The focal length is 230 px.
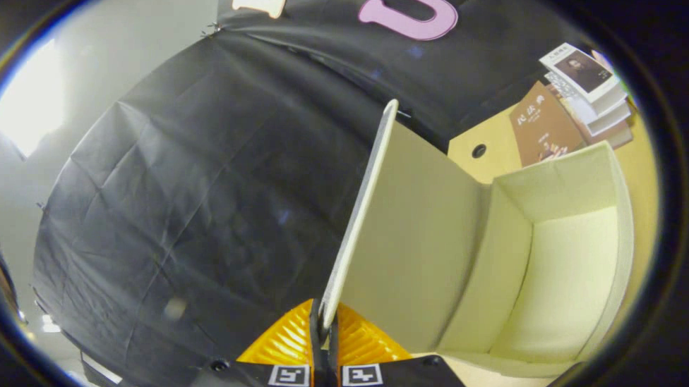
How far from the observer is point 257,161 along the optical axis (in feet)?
2.26

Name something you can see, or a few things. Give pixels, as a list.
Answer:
- yellow table (642, 153)
- storage box (574, 259)

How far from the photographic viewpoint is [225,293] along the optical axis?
0.55 m

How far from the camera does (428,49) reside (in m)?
0.63

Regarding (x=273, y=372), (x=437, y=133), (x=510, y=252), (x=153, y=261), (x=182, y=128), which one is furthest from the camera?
(x=437, y=133)

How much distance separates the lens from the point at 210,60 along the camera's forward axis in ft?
2.28

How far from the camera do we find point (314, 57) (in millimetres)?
849

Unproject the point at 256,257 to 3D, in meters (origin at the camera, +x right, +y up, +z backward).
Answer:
(-0.252, -0.210, -0.609)

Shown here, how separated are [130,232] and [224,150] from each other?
17.42 inches

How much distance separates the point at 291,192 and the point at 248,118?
33.7 centimetres

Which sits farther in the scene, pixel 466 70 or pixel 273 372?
pixel 466 70

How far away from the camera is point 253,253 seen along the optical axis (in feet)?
2.00

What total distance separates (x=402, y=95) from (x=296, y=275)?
88.2 cm

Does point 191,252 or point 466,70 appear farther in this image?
point 466,70

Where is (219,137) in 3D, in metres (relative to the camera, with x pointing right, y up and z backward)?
(-0.399, 0.218, -0.659)

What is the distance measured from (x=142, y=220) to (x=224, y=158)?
14.14 inches

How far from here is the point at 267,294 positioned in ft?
1.92

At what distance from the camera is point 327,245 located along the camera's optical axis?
696 millimetres
